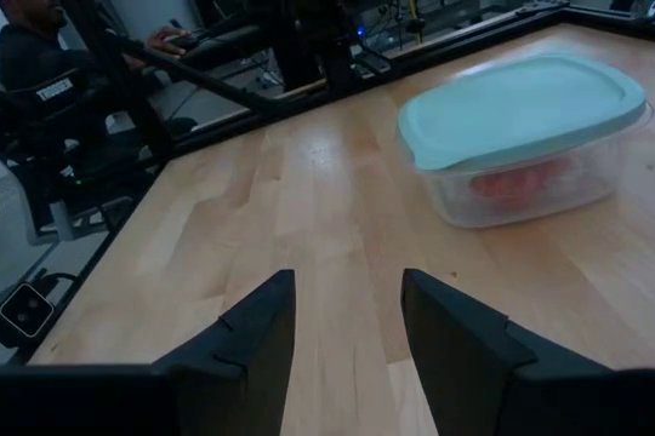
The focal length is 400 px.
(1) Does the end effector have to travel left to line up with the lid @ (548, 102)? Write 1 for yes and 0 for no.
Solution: 0
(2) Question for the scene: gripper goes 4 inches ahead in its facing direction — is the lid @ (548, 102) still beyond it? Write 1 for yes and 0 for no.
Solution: 1
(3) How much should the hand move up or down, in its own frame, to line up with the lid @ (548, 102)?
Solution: up 1.4 inches
